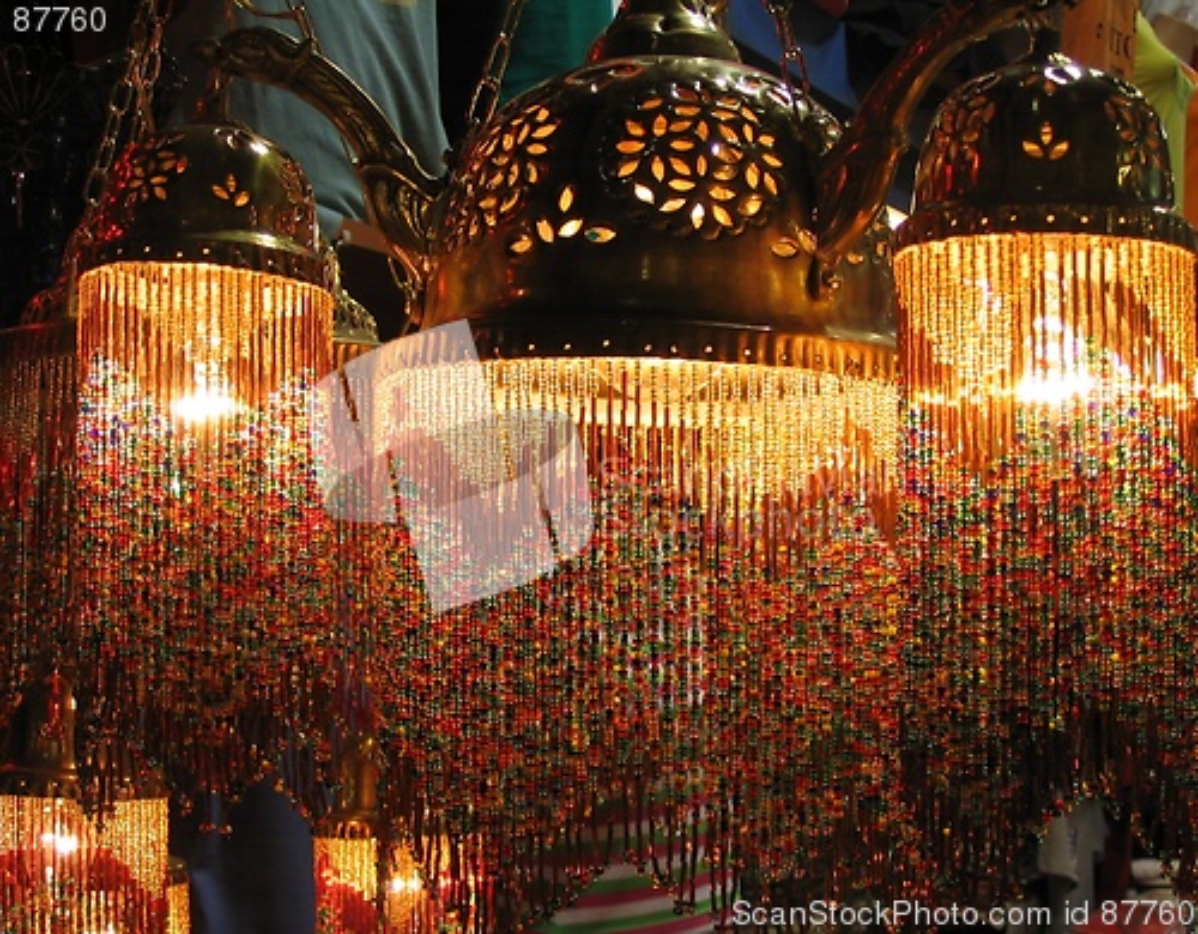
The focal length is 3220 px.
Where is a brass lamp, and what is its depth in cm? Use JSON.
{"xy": [204, 449], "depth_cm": 181.2}
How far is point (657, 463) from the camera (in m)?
1.623
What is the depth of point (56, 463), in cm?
198.2
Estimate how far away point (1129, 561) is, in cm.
160.7
